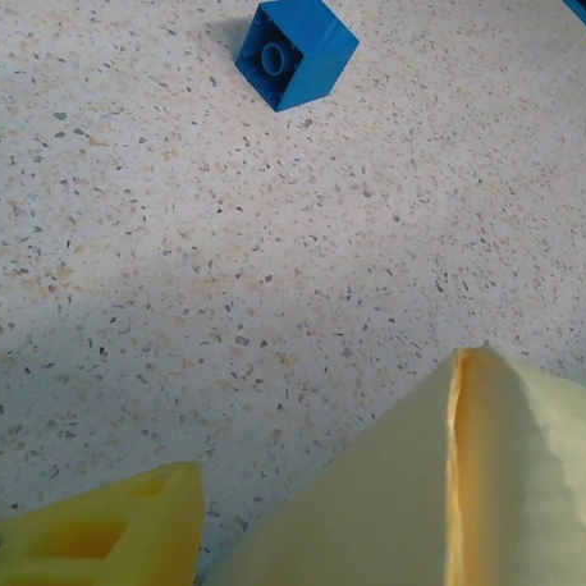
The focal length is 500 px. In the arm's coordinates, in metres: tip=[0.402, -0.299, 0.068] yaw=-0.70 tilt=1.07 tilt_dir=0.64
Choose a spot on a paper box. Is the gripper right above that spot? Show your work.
Paper box: at (479, 512)
Going straight down, the gripper lands at: (203, 526)
Offset right in the image ~ 0.011 m
Offset up in the image ~ -0.009 m (measured in the arm's xy plane; from this camera angle, the point appears above the landing spot)
Image right, in the arm's axes = (cos(yaw), sin(yaw)) = (cos(-0.70), sin(-0.70)) = (0.765, -0.644)
Image up, in the arm's axes = (-sin(yaw), cos(yaw)) = (0.644, 0.765)
Move = offset right * image right + offset up * image up = 0.011 * (0.765, -0.644) + (-0.009) * (0.644, 0.765) = (0.003, -0.014) m
Target = tip + move = (0.402, -0.299) + (0.003, -0.014) = (0.405, -0.313) m
Length of the move = sqrt(0.003**2 + (-0.014)**2) = 0.014 m
Lined up (within 0.02 m)? 0.014 < 0.02, so yes
